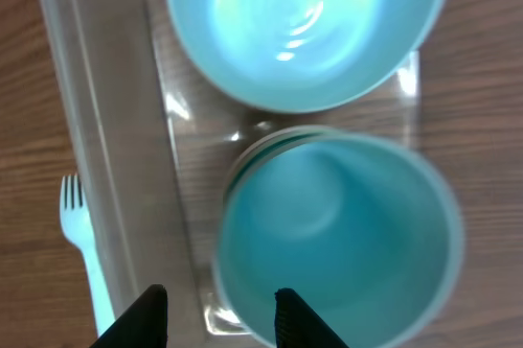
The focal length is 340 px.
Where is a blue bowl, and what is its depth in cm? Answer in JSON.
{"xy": [298, 49], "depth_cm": 19.2}
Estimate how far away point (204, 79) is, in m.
0.223
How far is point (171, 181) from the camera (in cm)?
23.9
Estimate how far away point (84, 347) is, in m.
0.276
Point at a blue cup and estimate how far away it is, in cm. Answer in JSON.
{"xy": [342, 230], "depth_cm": 16.7}
